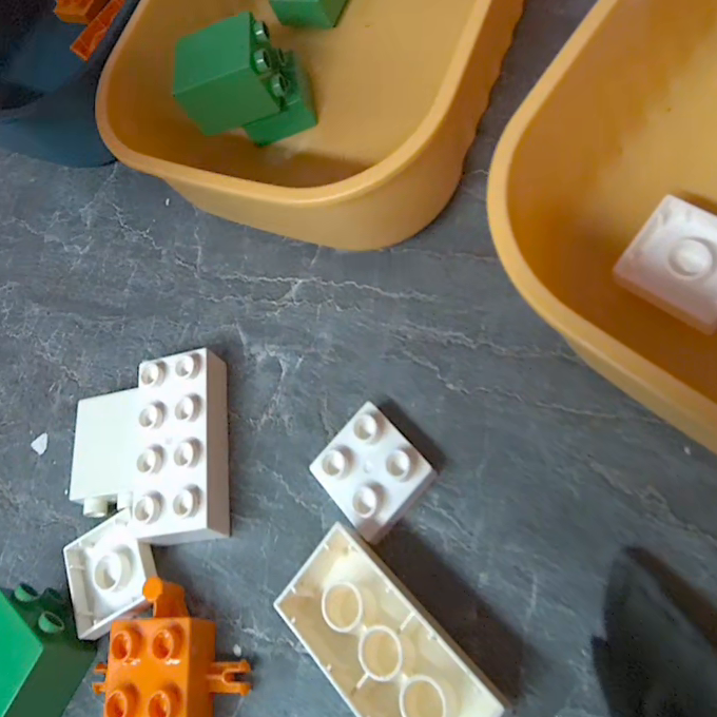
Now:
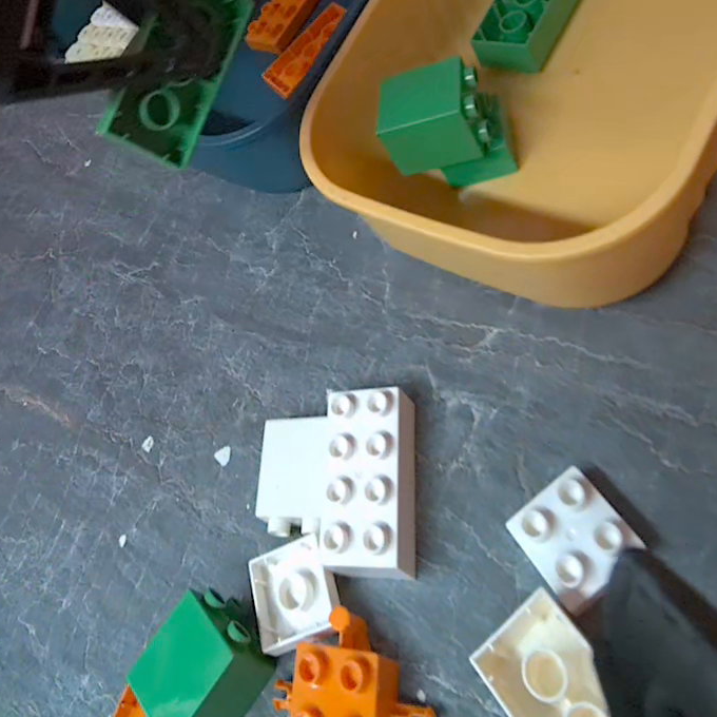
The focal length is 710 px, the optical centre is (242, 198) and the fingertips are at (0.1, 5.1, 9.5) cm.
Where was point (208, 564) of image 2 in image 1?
[26, 558]
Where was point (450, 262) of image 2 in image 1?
[251, 217]
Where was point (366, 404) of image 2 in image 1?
[175, 369]
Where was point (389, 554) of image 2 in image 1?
[199, 515]
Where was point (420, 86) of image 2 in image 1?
[211, 45]
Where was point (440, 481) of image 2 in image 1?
[251, 435]
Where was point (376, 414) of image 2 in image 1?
[185, 378]
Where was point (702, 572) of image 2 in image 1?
[482, 483]
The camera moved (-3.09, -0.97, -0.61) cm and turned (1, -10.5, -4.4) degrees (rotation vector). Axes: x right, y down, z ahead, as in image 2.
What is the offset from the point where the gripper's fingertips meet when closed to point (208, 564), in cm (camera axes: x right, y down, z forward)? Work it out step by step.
In image 1: (26, 558)
Lens distortion: small
With the camera's turn undone = (26, 558) rotated by (-1, 10.5, 4.4) degrees = (135, 546)
Disparity in x = 135 - 208 = -73 px
Pixels from centre = 135 - 242 = -107 px
Depth = (focal length * move right - pixels from centre * move ahead) / disparity = (710 * (-3.09) - (-107) * (-0.61)) / (-73) = (-2193.9 - 65.27) / (-73) = -2259.17 / (-73) = 30.9 cm
Right of the camera ≈ -1.5 cm
Down from the camera ≈ 14.9 cm
From the fingertips = (right, down, depth) - fingertips = (-1.5, 14.9, 30.9) - (0.1, 5.1, 9.5) = (-1.6, 9.8, 21.4) cm
Is that point where the fingertips would close? no
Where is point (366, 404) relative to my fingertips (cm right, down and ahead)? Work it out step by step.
In image 1: (175, 369)
Lens distortion: small
With the camera's turn undone = (175, 369) rotated by (-1, 10.5, 4.4) degrees = (292, 381)
Disparity in x = 292 - 366 = -74 px
Pixels from centre = 292 - 242 = 50 px
Depth = (focal length * move right - pixels from centre * move ahead) / disparity = (710 * (-3.09) - 50 * (-0.61)) / (-74) = (-2193.9 - (-30.5)) / (-74) = -2163.4 / (-74) = 29.2 cm
Right of the camera ≈ 5.1 cm
Down from the camera ≈ 7.9 cm
From the fingertips = (right, down, depth) - fingertips = (5.1, 7.9, 29.2) - (0.1, 5.1, 9.5) = (5.0, 2.8, 19.7) cm
Is that point where the fingertips would close? no
